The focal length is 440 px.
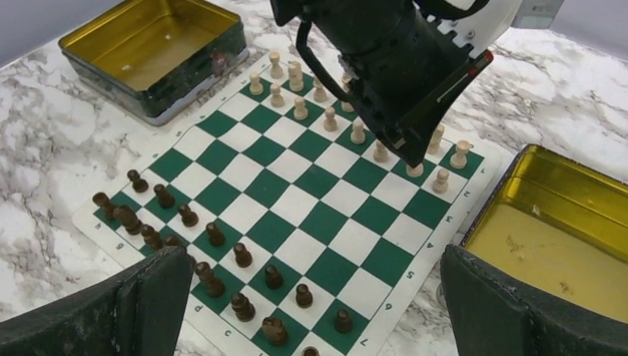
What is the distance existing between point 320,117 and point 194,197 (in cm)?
17.1

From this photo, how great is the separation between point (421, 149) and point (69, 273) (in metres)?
0.353

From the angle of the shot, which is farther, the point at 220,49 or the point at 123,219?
the point at 220,49

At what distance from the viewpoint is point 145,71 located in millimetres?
590

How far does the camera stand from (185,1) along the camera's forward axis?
0.616 metres

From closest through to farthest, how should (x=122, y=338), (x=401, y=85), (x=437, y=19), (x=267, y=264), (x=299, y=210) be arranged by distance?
(x=122, y=338) < (x=401, y=85) < (x=437, y=19) < (x=267, y=264) < (x=299, y=210)

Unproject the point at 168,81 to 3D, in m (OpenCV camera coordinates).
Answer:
(-0.165, -0.109, 0.508)

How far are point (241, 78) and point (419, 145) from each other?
28.5 centimetres

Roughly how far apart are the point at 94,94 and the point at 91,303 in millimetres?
552

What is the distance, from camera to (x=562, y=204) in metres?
0.414

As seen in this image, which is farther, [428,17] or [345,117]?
[345,117]

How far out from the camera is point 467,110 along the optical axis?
20.19 inches

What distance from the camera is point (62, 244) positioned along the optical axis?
17.36 inches

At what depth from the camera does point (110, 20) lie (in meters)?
0.592

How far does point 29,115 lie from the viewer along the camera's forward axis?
1.837 ft

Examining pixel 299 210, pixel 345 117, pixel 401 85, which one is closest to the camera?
pixel 401 85

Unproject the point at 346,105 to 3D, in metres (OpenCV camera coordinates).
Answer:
(0.039, -0.085, 0.520)

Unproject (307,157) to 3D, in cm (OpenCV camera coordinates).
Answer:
(-0.6, -2.2, 48.4)

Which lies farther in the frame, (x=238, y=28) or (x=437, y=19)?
(x=238, y=28)

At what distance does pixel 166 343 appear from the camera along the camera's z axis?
0.127m

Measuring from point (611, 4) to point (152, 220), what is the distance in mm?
609

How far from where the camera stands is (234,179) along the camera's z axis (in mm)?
473

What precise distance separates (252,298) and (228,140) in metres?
0.196
